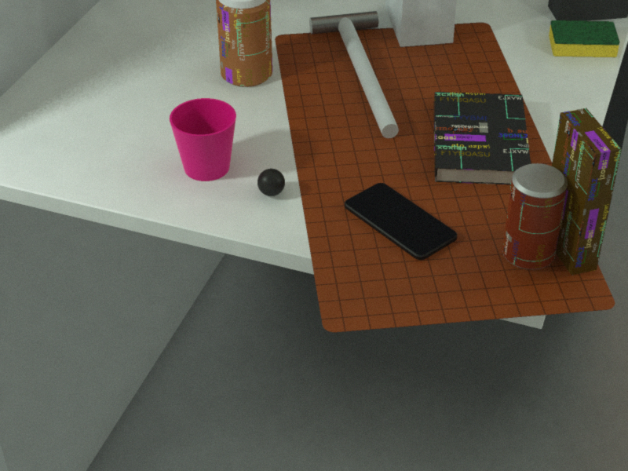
How far into the scene is the ball at column 271, row 182, counting from the camera in cm?
153 centimetres.
How far into the scene is the can at column 534, row 216, counting from the camera in cm?
138 centimetres.
How far into the scene is pixel column 480, row 377, counting from the camera in cm?
254 centimetres.
How far into the scene is pixel column 71, row 350, counting from the camera in cm?
216 centimetres.
How far into the scene is pixel column 553, row 238, counting from the camera in cm?
141 centimetres.
How far into the scene is pixel column 215, row 80, counting from the camera in cm?
177 centimetres.
Is the camera more than 200 centimetres away from the cup at column 204, row 149? True or false?
False.
For my depth test, please say which of the phone at column 401, row 220 and pixel column 403, row 349 is the farther object.
Pixel column 403, row 349.
